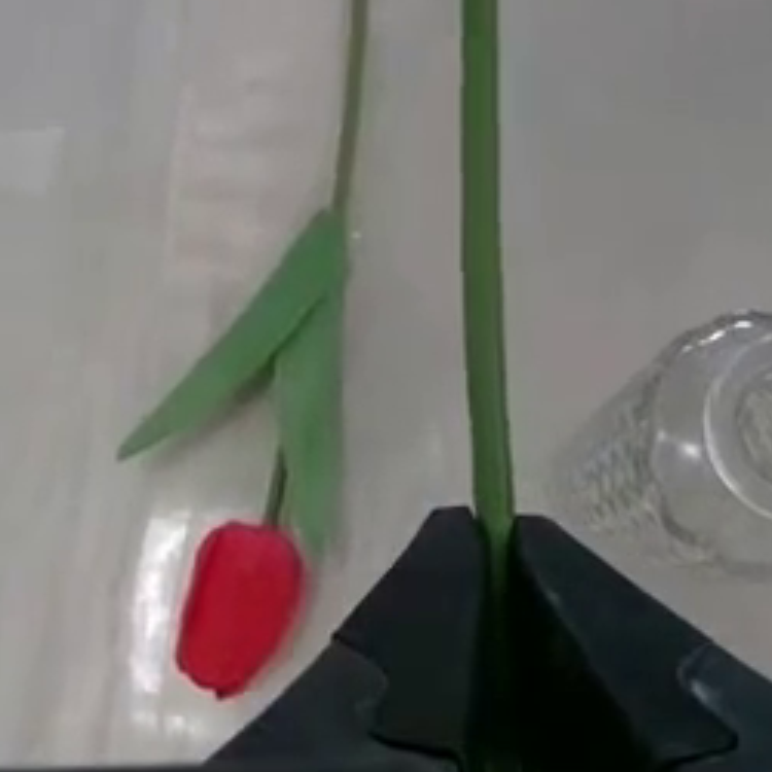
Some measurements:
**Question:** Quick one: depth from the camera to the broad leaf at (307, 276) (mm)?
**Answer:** About 311 mm

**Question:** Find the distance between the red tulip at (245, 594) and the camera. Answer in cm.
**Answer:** About 27.4 cm

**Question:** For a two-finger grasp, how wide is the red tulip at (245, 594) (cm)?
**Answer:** About 2.9 cm

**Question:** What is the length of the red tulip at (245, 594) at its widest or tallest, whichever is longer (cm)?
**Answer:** About 4.7 cm

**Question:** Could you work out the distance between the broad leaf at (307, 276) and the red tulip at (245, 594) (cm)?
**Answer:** About 9.9 cm

